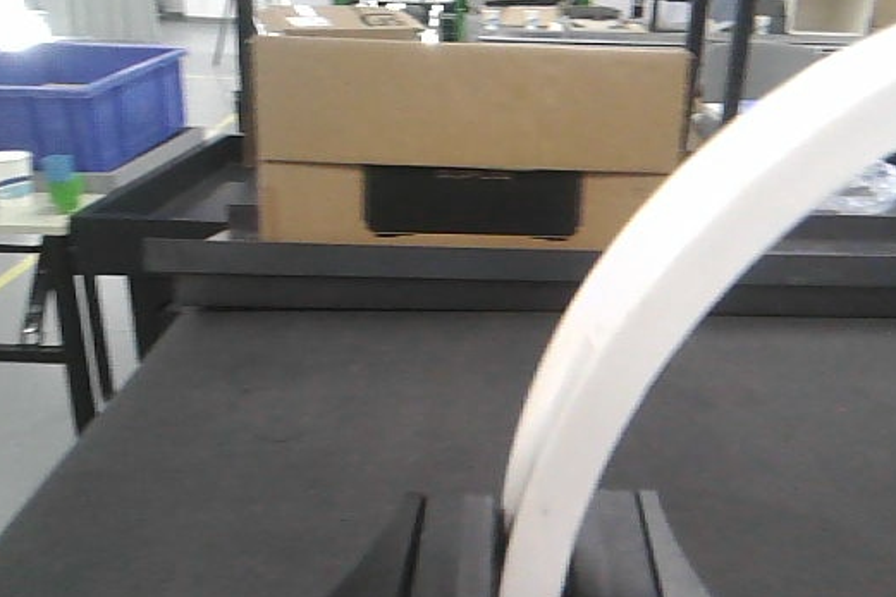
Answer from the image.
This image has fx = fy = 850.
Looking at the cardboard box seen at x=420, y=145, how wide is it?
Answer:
0.22 meters
